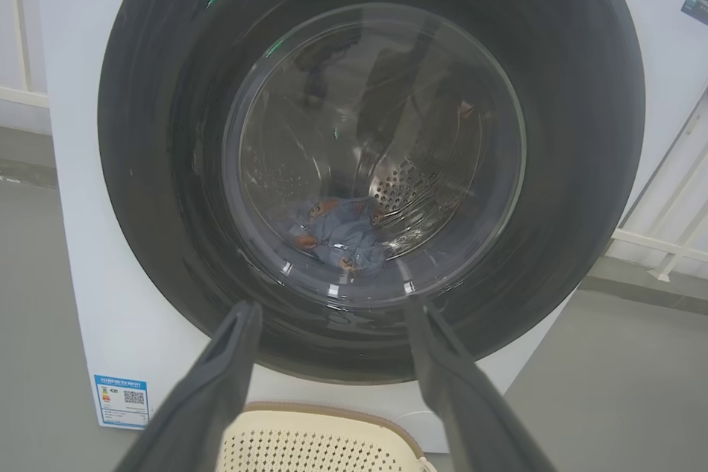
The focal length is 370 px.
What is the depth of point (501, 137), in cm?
33.4
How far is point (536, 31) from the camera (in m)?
0.267
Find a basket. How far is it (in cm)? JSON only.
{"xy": [315, 461], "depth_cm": 49.7}
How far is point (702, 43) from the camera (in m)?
0.306
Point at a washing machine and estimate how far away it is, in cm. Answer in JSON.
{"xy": [345, 144], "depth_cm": 37.3}
